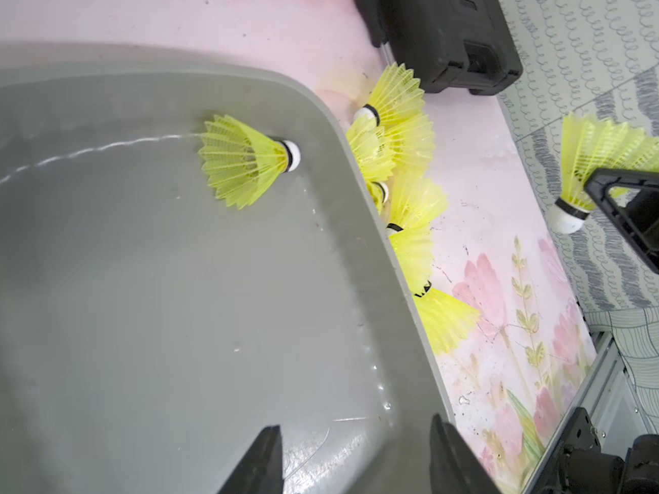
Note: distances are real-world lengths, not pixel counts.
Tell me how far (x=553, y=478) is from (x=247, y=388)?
1.360 ft

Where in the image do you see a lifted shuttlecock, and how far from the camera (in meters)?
(600, 158), 0.226 meters

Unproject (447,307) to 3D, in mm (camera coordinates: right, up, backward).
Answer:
(120, -58, -337)

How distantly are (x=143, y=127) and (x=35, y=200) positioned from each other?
7.7cm

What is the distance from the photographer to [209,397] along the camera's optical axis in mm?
246

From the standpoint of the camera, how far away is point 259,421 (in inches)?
10.21

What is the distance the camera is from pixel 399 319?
11.52 inches

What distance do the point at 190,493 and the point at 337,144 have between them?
0.256 metres

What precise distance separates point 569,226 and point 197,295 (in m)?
0.285

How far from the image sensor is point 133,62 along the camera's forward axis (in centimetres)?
21.5

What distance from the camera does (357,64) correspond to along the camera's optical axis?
0.414 meters

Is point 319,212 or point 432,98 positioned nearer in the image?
point 319,212

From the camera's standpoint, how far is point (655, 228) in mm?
220

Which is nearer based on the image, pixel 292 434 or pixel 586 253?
pixel 292 434

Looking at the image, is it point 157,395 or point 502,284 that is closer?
point 157,395

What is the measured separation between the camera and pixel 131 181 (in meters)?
0.253

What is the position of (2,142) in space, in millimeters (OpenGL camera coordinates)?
(-178, 53, -203)

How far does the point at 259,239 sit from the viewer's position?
0.953 feet
